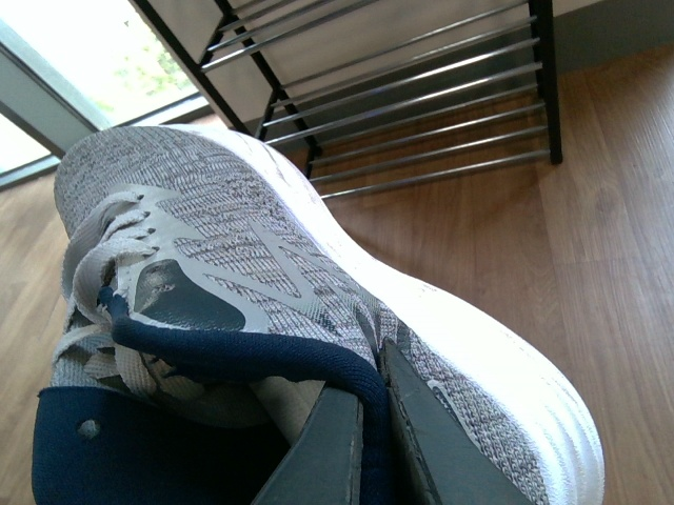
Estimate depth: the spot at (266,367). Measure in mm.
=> 80 millimeters
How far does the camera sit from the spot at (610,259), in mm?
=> 575 millimeters
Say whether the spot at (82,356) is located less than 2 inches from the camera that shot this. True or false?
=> false
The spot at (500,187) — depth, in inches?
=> 28.2 inches
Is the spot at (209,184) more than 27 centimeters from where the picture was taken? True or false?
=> false
